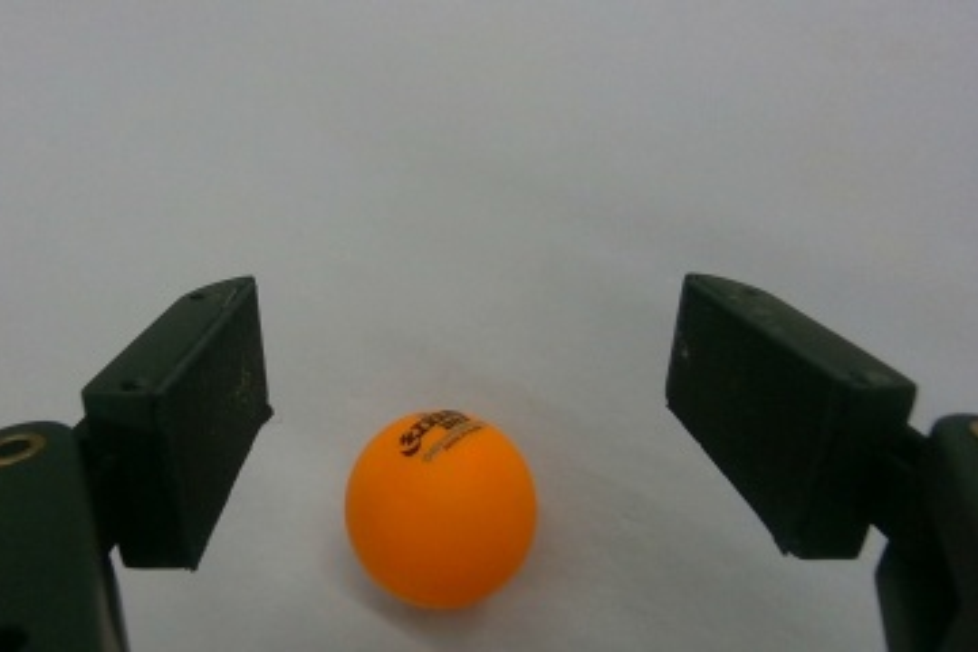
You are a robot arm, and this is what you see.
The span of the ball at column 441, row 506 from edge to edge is 4 centimetres.
